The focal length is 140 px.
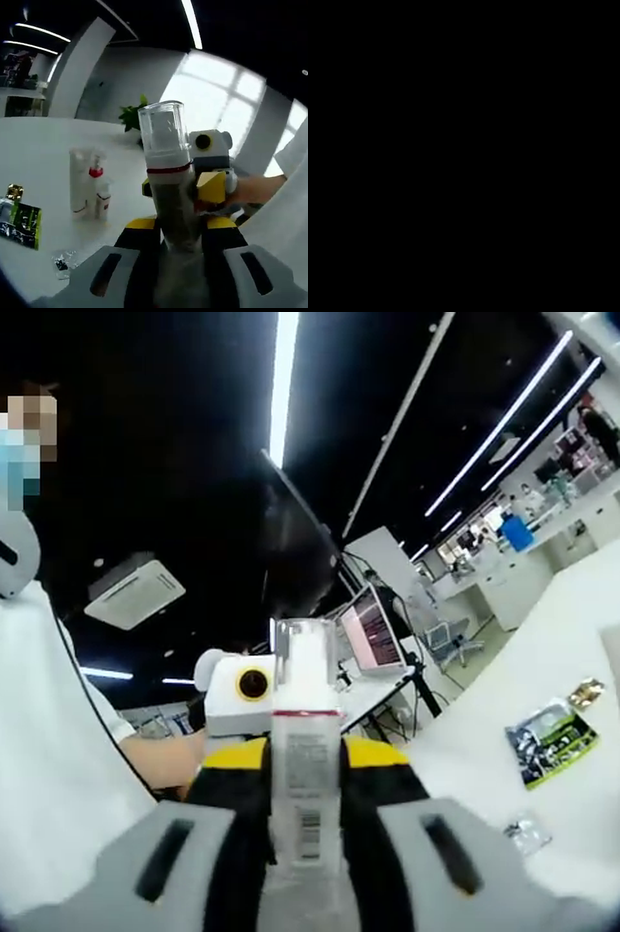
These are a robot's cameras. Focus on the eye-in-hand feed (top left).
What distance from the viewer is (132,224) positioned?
0.095 meters

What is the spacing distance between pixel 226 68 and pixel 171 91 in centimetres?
117.5

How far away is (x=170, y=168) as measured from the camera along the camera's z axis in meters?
0.080

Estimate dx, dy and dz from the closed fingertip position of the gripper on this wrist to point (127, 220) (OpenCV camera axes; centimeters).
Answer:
(-9.8, 13.4, 23.2)

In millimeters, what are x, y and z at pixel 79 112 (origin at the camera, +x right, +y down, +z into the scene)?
(-1999, -1070, 3067)

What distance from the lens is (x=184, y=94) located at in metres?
2.260

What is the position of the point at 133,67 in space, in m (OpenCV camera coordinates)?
(-0.531, -1.874, 2.529)

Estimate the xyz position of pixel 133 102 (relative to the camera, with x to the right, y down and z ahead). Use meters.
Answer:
(-0.448, -1.028, 2.615)

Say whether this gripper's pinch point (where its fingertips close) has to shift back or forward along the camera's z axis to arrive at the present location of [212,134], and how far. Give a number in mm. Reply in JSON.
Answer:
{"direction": "forward", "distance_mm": 73}

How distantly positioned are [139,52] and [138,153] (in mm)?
2759

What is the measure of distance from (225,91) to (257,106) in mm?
649

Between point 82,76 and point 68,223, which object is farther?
point 82,76

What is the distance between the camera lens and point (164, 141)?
0.079 m

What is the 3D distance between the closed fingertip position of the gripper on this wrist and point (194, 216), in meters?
0.035

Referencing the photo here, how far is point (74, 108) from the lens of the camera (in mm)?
2504

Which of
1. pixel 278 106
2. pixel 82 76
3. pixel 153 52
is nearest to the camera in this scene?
pixel 278 106

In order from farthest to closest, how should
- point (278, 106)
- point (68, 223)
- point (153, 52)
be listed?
point (153, 52) → point (278, 106) → point (68, 223)

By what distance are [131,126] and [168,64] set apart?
81.07 inches

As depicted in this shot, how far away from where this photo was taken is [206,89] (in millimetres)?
2106

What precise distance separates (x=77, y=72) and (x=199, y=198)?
296.5cm

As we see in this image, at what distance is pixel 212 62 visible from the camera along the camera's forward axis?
1.982 meters

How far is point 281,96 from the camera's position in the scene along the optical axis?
4.758 feet

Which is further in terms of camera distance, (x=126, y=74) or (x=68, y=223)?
(x=126, y=74)

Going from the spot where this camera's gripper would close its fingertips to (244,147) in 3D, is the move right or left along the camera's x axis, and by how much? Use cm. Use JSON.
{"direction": "right", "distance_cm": 146.1}

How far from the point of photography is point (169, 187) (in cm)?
8.3

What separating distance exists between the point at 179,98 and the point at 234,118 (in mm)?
1040

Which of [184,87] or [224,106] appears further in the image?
[184,87]
